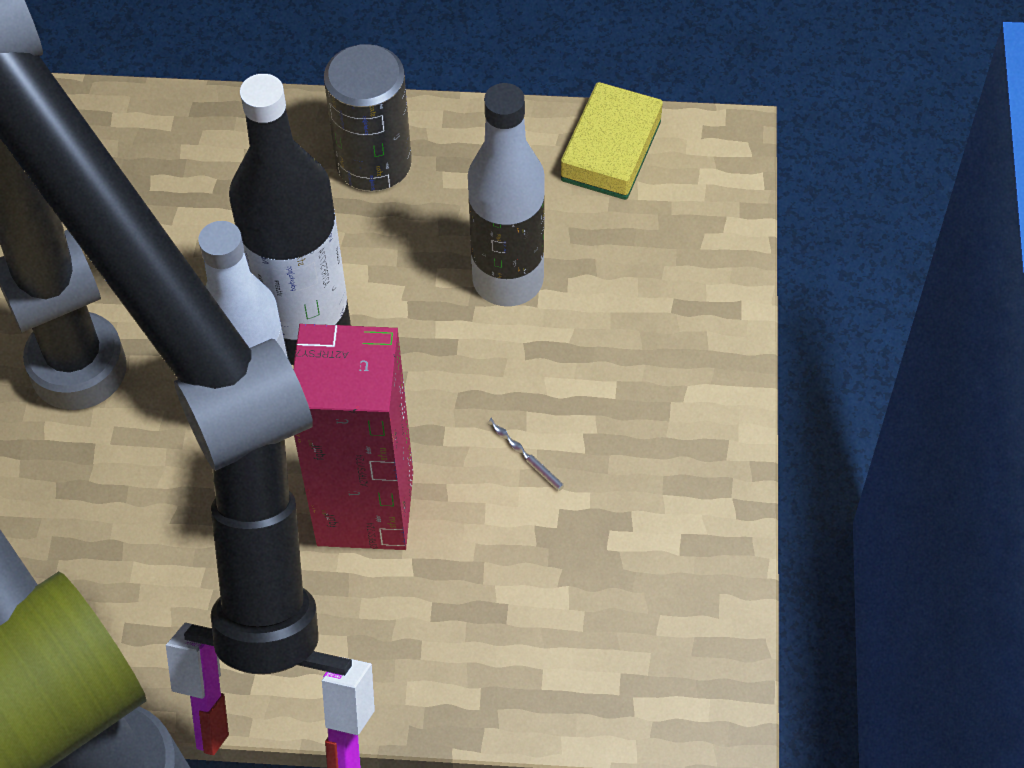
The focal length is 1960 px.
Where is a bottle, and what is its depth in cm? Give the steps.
Location: (506, 204)
Endpoints: (468, 195), (544, 195)
Apparent size = 544 - 468 = 76 px
True size ≈ 5.9 cm
Depth = focal length × true size / apparent size = 1960 × 5.9 / 76 = 152.2 cm
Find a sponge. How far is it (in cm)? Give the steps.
Location: (611, 140)
Endpoints: (577, 125), (646, 155)
Apparent size = √((646 - 577)² + (155 - 125)²) = 75 px
True size ≈ 6.6 cm
Depth = focal length × true size / apparent size = 1960 × 6.6 / 75 = 172.5 cm
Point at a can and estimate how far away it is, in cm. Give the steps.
Location: (368, 117)
Endpoints: (361, 45), (374, 190)
Apparent size = √((374 - 361)² + (190 - 45)²) = 146 px
True size ≈ 12.9 cm
Depth = focal length × true size / apparent size = 1960 × 12.9 / 146 = 173.2 cm
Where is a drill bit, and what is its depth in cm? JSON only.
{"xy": [528, 457], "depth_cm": 154.6}
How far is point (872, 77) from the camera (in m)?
2.791
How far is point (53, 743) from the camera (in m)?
0.763
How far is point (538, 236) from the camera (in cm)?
156.8
